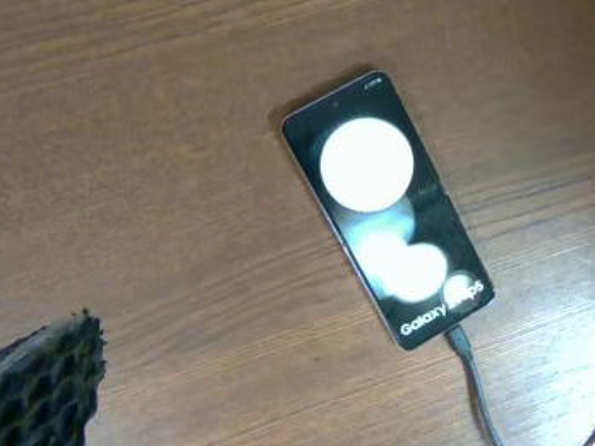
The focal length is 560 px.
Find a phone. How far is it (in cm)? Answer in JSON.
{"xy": [352, 138], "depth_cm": 32.8}
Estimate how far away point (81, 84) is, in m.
0.31
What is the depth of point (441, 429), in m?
0.36
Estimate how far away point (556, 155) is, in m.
0.36
